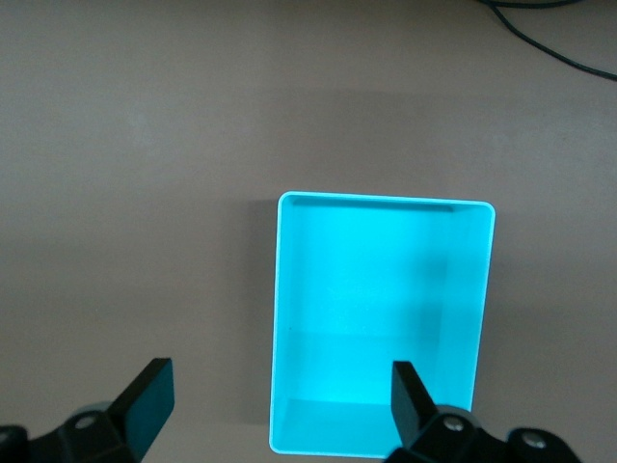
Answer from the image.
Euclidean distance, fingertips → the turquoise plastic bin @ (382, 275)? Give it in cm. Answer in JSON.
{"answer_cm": 37}
